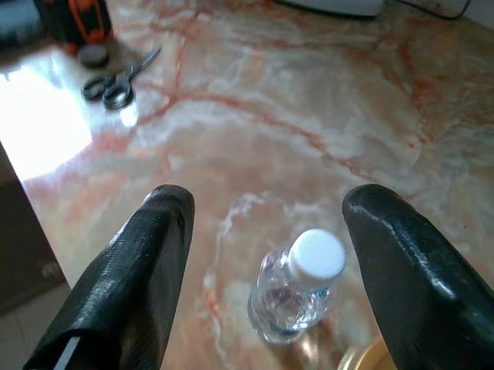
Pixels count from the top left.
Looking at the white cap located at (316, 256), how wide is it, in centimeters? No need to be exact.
3 cm
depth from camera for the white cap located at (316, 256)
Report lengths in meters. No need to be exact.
0.17 m
